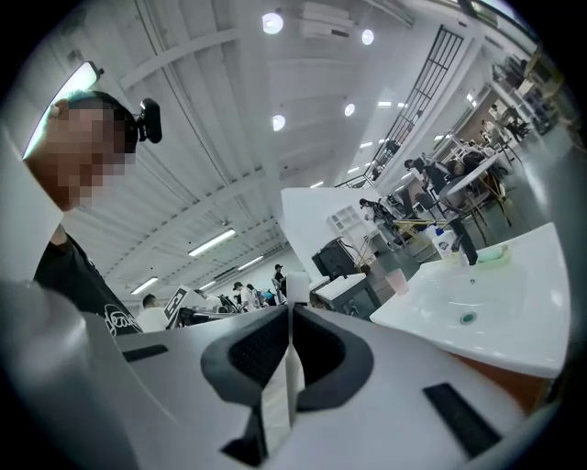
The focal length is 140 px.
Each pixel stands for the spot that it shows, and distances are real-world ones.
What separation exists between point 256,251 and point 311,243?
232.9 centimetres

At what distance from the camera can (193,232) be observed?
261.9 cm

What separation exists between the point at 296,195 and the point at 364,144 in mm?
6762

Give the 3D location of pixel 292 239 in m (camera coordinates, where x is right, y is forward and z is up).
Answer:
(-0.028, 3.600, -0.056)

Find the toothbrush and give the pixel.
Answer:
(298,285)

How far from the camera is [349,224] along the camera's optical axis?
412.2 centimetres

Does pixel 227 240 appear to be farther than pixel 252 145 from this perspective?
Yes

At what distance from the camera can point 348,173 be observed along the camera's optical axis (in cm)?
917.4

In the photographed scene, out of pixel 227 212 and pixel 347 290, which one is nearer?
pixel 347 290

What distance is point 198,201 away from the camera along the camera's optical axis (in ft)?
6.63

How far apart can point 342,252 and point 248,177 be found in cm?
235.0

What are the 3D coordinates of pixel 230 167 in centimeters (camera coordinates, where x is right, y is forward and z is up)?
(-93.8, 185.4, 104.4)

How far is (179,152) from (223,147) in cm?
55.3

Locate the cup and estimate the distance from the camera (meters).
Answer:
(401, 282), 0.473 meters

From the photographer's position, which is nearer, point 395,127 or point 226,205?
point 226,205

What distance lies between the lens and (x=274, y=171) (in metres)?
2.14

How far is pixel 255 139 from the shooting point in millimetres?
1503

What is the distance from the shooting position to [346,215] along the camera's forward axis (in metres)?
4.26

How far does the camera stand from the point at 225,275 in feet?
15.62
